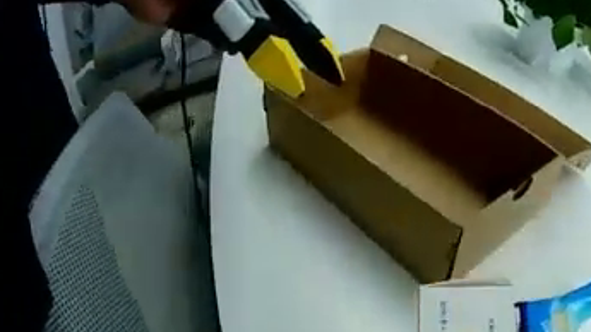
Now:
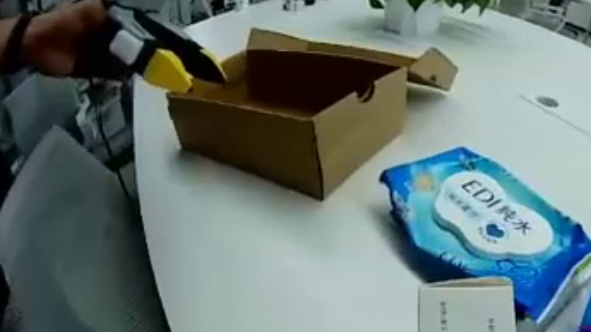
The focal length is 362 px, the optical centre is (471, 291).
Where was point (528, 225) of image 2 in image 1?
out of view
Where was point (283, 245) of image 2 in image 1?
out of view
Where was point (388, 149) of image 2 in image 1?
[515, 239]
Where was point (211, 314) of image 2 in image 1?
out of view
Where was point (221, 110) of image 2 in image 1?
[336, 143]
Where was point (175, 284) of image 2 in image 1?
out of view
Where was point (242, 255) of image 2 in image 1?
out of view
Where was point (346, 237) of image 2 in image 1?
out of view
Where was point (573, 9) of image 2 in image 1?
out of view
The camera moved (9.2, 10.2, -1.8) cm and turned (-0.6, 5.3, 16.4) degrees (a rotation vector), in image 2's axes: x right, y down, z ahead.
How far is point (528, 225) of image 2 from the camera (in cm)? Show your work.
In image 1: out of view, so can't triangulate
Estimated depth ≈ 29.4 cm
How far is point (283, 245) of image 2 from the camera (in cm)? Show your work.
In image 1: out of view, so can't triangulate
Estimated depth ≈ 28.8 cm
